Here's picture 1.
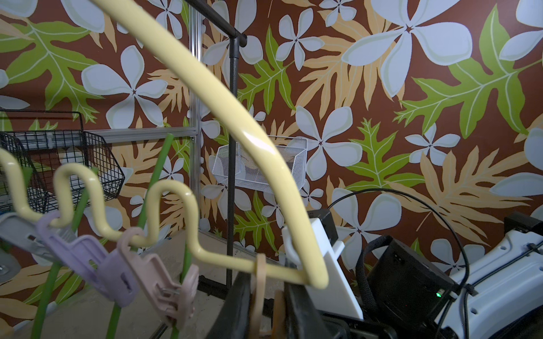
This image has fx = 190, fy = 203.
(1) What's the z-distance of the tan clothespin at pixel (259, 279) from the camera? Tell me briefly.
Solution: 7.4 cm or so.
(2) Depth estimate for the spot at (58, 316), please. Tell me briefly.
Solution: Somewhere near 44.3 cm.
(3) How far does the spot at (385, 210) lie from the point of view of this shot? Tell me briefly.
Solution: Close to 53.8 cm.
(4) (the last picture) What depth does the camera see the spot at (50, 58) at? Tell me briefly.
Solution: Close to 39.0 cm.
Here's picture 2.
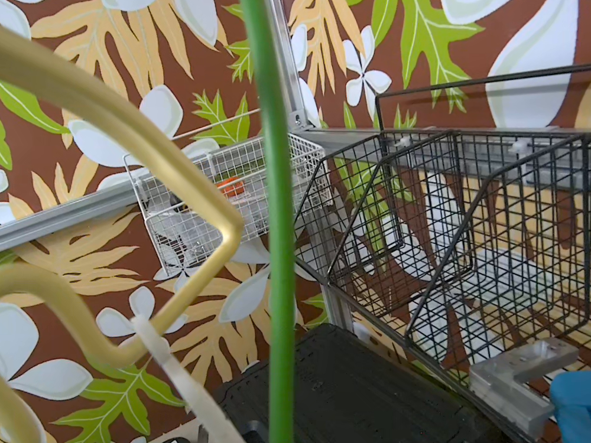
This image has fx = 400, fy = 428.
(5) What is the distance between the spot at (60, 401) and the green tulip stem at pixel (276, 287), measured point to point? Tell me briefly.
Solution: It's about 75.1 cm.
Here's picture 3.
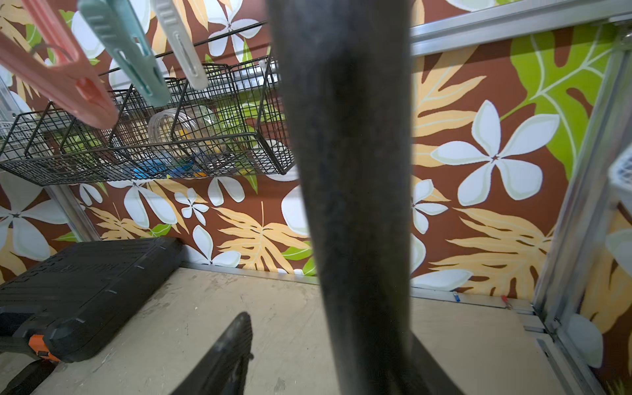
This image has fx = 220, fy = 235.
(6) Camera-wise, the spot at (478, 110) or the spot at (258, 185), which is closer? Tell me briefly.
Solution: The spot at (478, 110) is closer to the camera.
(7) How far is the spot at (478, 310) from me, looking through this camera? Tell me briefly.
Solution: Depth: 36.6 cm.
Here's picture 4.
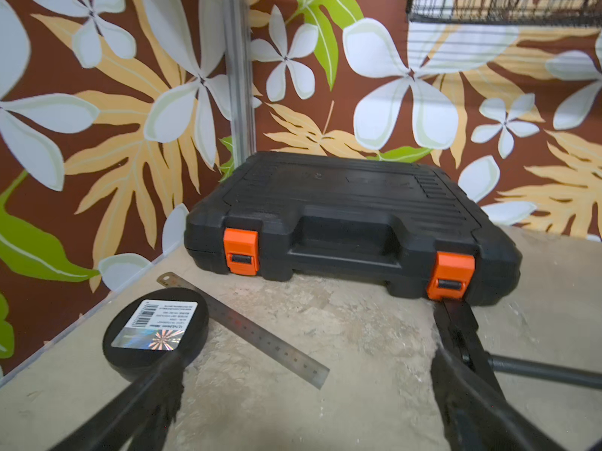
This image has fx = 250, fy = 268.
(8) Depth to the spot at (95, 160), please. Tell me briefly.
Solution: Its depth is about 28.9 cm.
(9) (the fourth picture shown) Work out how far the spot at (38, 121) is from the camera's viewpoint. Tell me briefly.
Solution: 23.6 cm from the camera.
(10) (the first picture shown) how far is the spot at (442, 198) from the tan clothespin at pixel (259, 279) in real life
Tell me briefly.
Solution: approx 59.5 cm
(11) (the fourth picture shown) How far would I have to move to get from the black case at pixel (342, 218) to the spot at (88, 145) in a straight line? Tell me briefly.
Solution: 28.5 cm or so.
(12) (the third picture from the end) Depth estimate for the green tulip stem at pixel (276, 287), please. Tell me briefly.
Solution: I'd say 7.7 cm.
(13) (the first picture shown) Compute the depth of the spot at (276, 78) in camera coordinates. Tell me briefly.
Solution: It's 59.7 cm away.
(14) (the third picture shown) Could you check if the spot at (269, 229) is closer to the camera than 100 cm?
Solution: Yes.
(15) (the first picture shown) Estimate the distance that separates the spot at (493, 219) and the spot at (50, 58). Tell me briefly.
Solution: ~102.5 cm
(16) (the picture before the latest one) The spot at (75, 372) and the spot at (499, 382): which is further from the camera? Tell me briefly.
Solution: It would be the spot at (75, 372).
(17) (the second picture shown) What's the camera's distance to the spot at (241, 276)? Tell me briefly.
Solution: Depth: 74.1 cm.
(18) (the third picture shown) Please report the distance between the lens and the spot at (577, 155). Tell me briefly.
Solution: About 28.8 cm.
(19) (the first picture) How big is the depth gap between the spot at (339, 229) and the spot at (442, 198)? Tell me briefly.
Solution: The spot at (339, 229) is 13.2 cm farther back.
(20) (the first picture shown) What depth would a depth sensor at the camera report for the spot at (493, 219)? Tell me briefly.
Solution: Maybe 44.2 cm.
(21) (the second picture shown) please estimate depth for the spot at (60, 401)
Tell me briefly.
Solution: It's about 64.3 cm away.
